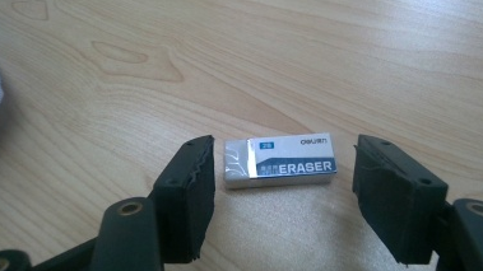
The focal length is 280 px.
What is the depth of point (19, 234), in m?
0.107
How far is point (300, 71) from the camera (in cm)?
14.0
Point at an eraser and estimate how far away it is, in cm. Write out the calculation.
Pixel: (269, 162)
Edges: (225, 164), (333, 157)
Span in the image = √((333 − 225)² + (164 − 157)²) = 108 px
Physical span ≈ 4.2 cm
Depth = focal length × physical span / span in the image = 280 × 4.2 / 108 = 10.9 cm
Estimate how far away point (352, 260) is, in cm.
10.1
